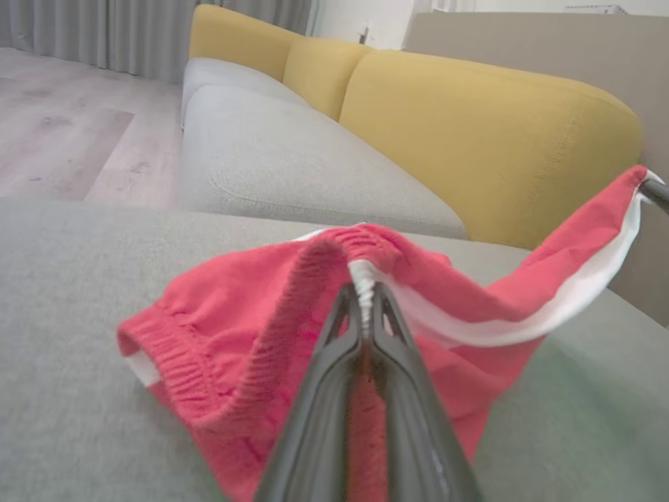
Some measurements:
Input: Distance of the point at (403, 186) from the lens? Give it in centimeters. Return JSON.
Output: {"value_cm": 74.9}
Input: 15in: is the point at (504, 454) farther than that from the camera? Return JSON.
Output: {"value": false}
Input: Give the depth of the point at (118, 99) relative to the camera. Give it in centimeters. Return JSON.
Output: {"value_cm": 217.1}
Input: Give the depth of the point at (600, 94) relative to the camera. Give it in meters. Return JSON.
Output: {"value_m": 0.645}
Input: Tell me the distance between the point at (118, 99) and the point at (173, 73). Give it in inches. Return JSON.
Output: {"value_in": 44.1}
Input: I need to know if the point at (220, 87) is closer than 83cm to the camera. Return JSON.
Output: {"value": false}
